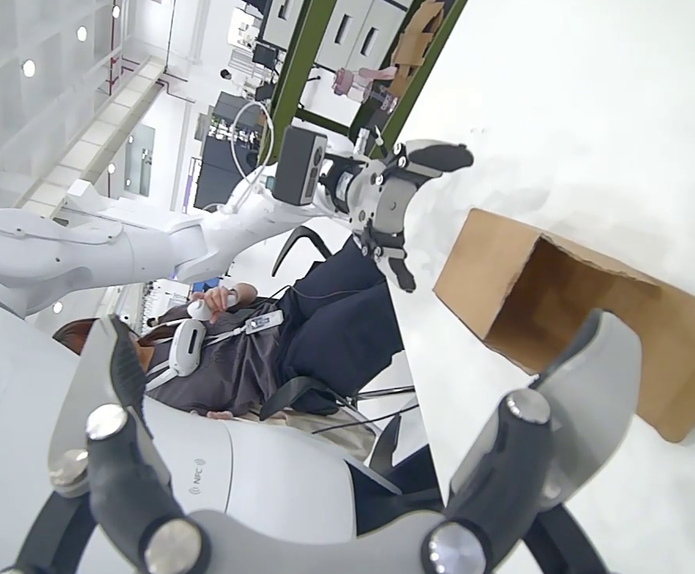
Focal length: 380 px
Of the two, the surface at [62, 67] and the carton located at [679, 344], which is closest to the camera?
carton located at [679, 344]
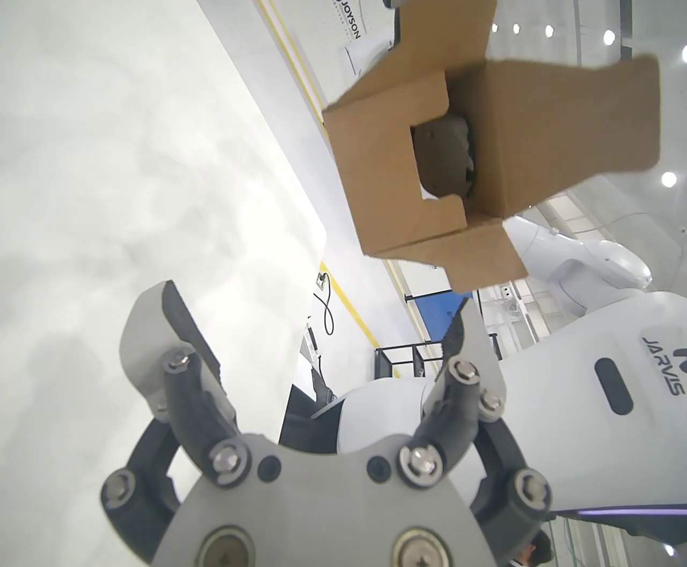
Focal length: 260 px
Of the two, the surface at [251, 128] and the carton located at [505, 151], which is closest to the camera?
carton located at [505, 151]
